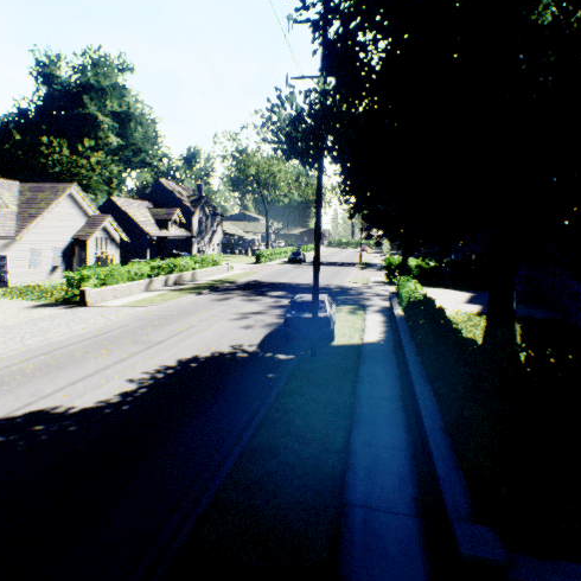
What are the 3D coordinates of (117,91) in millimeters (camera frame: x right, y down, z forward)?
(-31332, -36186, 66511)

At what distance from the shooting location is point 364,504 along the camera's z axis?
6018 millimetres

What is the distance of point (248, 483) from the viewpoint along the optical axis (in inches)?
252

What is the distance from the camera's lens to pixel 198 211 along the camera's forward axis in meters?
53.6

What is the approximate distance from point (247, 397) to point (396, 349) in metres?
6.49

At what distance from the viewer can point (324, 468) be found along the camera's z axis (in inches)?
270

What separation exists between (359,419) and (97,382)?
6.97 m

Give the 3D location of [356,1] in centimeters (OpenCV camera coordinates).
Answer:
(134, -585, 726)

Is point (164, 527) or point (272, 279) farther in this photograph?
point (272, 279)

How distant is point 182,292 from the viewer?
25.3m

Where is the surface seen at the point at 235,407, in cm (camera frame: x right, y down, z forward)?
(-131, 276, 931)

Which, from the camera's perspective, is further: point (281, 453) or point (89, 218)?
point (89, 218)

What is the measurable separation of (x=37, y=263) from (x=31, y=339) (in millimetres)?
29826

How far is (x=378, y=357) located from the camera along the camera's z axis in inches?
513

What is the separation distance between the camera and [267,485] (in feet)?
20.9

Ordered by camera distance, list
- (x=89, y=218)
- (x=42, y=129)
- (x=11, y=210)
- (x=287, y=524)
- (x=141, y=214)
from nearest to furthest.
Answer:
(x=287, y=524) < (x=11, y=210) < (x=89, y=218) < (x=141, y=214) < (x=42, y=129)

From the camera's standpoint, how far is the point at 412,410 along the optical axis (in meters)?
9.15

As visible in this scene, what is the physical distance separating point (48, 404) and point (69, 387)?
1031mm

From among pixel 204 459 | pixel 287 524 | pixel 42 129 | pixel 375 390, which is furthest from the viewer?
pixel 42 129

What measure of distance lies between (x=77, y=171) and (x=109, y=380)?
62959mm

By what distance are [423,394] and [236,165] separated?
58.6 metres

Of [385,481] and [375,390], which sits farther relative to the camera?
[375,390]

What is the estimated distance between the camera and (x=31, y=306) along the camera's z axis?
1985 cm
